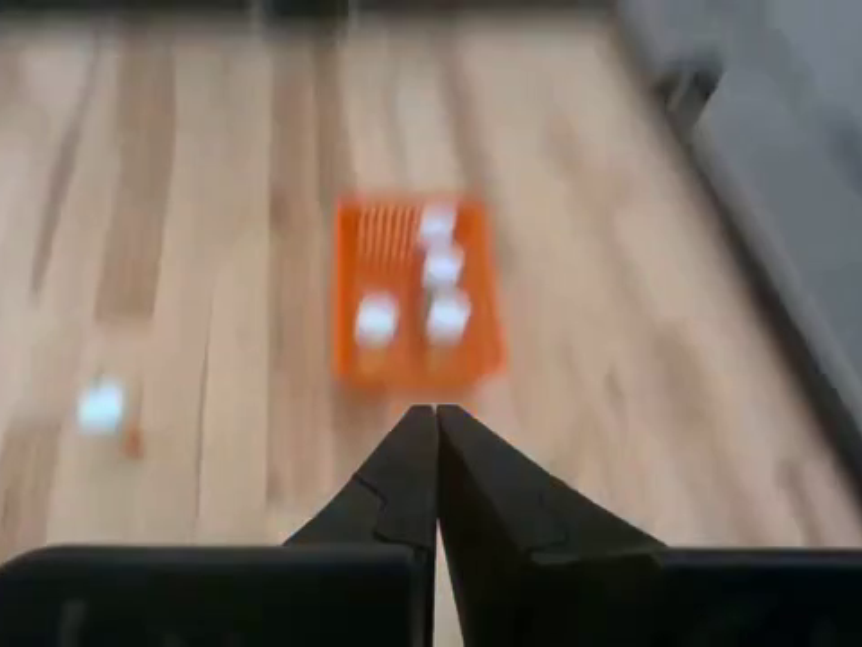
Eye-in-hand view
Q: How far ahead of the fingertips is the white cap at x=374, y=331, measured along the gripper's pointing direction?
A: 254 millimetres
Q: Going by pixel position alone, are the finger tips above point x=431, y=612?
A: Yes
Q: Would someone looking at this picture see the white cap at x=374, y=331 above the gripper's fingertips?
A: Yes
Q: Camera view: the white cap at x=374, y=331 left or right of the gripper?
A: Left
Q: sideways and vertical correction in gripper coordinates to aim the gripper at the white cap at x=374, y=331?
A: Left 15 millimetres, down 78 millimetres
